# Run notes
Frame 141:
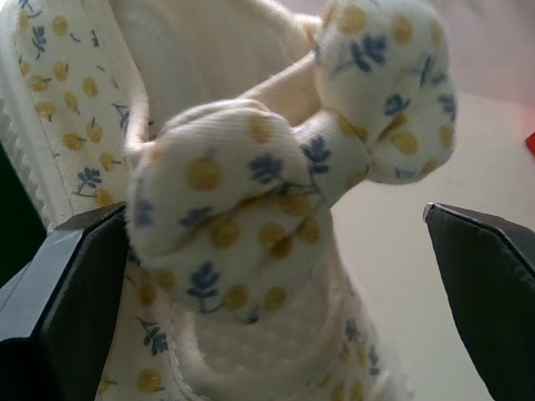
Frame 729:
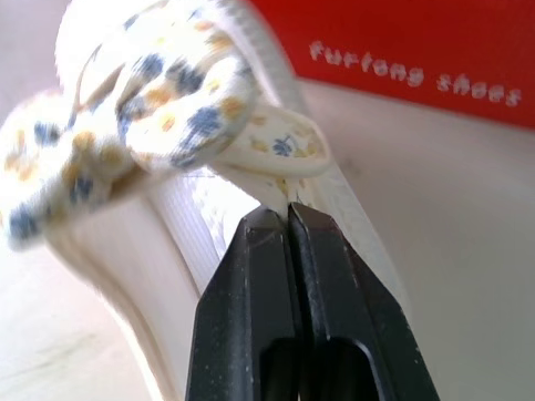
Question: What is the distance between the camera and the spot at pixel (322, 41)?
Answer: 19.5 centimetres

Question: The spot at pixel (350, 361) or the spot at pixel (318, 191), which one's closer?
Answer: The spot at pixel (350, 361)

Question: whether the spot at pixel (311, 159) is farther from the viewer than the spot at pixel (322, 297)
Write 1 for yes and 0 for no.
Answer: 1

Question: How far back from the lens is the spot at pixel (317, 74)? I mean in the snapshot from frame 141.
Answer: 7.6 centimetres

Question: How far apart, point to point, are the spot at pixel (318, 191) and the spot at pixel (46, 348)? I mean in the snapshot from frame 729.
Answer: 11.7 centimetres

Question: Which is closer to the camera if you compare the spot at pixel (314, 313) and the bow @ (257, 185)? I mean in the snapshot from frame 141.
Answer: The bow @ (257, 185)

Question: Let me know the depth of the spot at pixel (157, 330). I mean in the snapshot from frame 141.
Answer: 9.2 centimetres

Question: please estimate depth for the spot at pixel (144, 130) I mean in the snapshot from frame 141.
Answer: 9.1 centimetres

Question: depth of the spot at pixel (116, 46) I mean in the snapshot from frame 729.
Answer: 9.5 centimetres

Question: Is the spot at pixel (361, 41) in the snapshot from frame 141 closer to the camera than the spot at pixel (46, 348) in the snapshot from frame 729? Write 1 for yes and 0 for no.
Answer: 1

